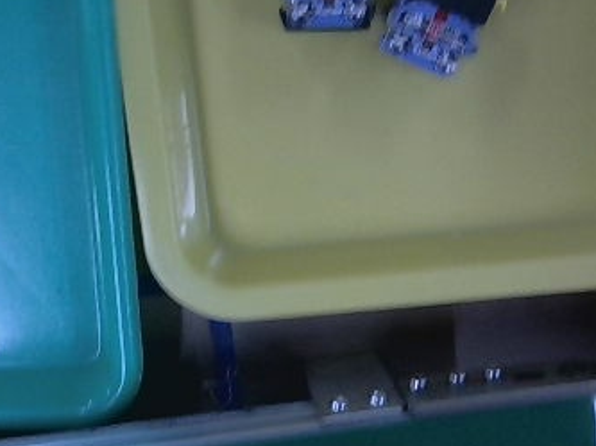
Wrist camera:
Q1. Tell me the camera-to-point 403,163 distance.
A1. 353 millimeters, roughly.

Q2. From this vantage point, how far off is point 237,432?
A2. About 308 millimeters from the camera.

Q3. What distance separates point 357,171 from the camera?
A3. It's 353 millimeters away.

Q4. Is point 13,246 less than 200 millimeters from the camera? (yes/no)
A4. No

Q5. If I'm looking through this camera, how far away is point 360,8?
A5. Around 312 millimeters.

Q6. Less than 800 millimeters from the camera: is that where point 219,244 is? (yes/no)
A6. Yes

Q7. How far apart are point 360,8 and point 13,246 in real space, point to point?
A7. approx 172 millimeters

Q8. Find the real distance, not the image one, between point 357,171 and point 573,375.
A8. I get 118 millimeters.

